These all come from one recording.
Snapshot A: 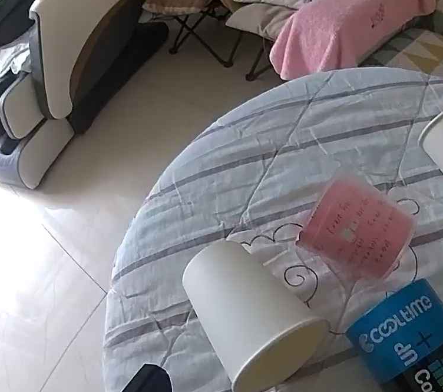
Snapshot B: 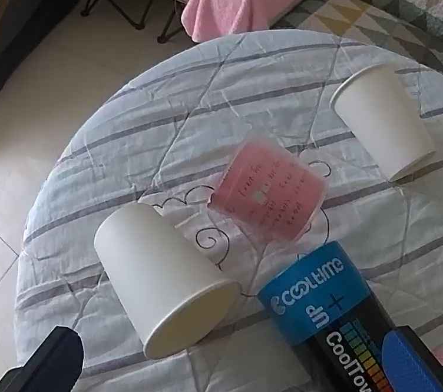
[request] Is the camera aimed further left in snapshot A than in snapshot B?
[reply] yes
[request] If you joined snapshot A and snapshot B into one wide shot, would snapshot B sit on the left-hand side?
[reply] no
